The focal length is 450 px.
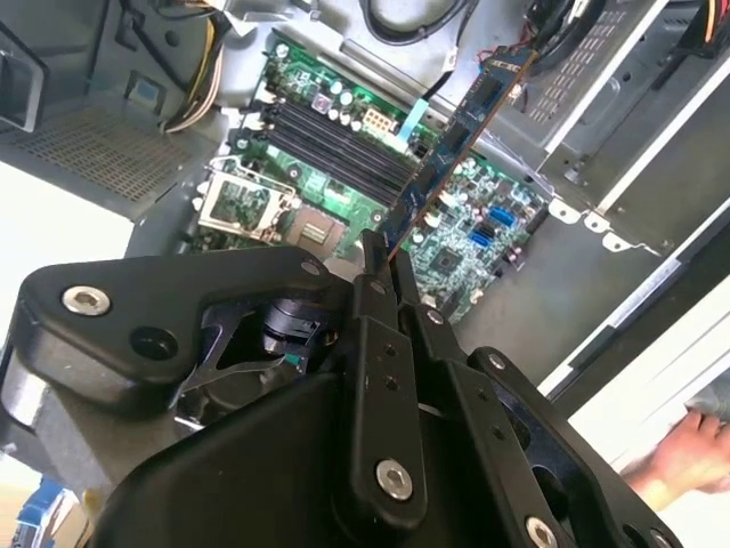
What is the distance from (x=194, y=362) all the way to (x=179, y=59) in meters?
0.313

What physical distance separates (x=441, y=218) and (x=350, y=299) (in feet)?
0.861

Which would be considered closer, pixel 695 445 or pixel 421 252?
pixel 421 252

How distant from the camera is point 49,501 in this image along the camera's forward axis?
339mm

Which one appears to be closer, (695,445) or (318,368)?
(318,368)

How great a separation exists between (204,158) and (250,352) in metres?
0.249

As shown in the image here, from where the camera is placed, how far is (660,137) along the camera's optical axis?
7.88 inches

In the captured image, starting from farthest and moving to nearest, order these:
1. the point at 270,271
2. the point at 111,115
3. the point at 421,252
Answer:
the point at 421,252 > the point at 111,115 > the point at 270,271

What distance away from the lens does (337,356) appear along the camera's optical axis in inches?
3.82

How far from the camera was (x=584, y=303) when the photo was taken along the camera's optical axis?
28.8cm

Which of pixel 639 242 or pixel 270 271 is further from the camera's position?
pixel 639 242

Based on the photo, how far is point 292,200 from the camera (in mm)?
356

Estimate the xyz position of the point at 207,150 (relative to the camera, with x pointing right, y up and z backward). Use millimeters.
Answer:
(-114, 90, -327)

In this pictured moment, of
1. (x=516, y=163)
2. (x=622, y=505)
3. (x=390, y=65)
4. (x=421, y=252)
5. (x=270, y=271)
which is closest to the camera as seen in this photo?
(x=622, y=505)

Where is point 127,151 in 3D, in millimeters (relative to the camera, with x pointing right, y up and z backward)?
(-143, 74, -270)

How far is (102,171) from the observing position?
238mm

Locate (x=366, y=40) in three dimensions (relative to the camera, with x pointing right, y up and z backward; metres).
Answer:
(0.002, 0.164, -0.315)

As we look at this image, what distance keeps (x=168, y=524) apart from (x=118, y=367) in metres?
0.023

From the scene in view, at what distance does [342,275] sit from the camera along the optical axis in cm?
12.8

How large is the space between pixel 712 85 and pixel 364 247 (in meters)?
0.168

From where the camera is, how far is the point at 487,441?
0.077 meters

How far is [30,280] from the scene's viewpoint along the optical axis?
0.220 feet

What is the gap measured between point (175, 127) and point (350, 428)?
1.016 feet
